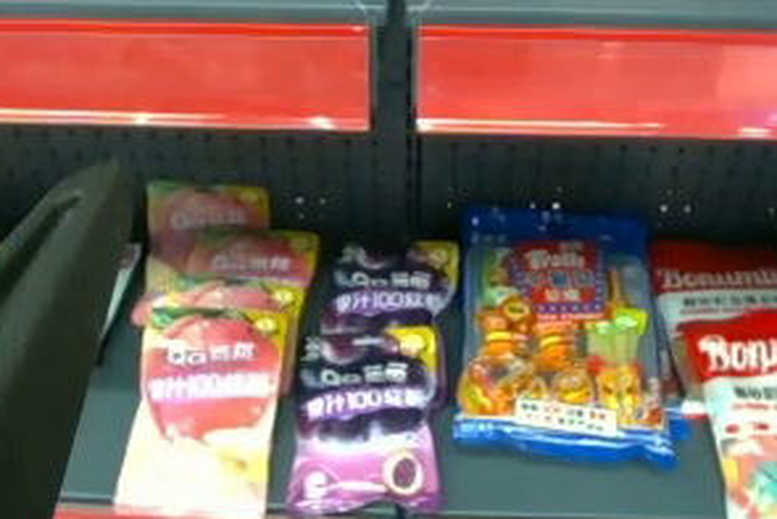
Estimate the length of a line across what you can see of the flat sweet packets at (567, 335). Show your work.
Physical size ≈ 14.9 cm
Endpoints: (464, 330), (656, 340)
Apparent size = √((656 − 464)² + (340 − 330)²) = 192 px
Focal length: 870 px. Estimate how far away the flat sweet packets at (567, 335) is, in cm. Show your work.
Depth = focal length × physical size ÷ apparent size = 870 × 14.9 ÷ 192 = 67.5 cm
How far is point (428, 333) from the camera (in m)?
0.69
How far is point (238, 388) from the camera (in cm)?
64.3
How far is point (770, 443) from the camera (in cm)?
62.8
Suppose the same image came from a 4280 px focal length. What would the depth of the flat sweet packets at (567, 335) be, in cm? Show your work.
Depth = focal length × physical size ÷ apparent size = 4280 × 14.9 ÷ 192 = 332.1 cm
